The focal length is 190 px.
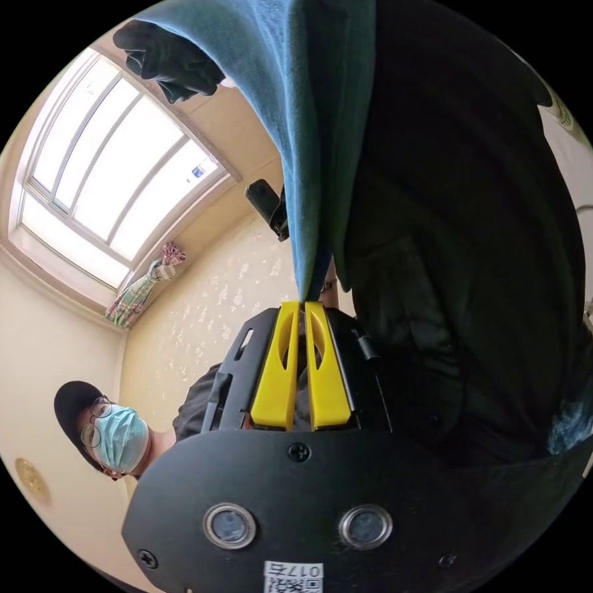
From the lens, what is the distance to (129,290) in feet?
4.602

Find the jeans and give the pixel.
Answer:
(292,114)

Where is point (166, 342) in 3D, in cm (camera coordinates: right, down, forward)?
(-99.2, 33.4, 121.4)

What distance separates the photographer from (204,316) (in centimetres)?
110.8

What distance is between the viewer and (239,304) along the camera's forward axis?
100.7cm

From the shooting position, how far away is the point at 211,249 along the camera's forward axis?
145.8 centimetres

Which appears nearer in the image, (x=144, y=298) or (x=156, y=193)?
(x=156, y=193)

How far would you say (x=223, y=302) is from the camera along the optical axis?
1073 mm

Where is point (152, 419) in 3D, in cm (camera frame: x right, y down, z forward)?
(-106.0, 87.3, 93.8)

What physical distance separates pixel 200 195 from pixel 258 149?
0.548 meters

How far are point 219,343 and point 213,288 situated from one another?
416 mm

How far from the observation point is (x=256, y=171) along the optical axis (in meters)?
1.143

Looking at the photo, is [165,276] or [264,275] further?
[165,276]

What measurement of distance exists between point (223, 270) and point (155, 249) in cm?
73.2

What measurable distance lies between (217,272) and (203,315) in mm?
319

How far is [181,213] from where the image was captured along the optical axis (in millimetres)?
1274

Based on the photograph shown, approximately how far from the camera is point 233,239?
1348mm
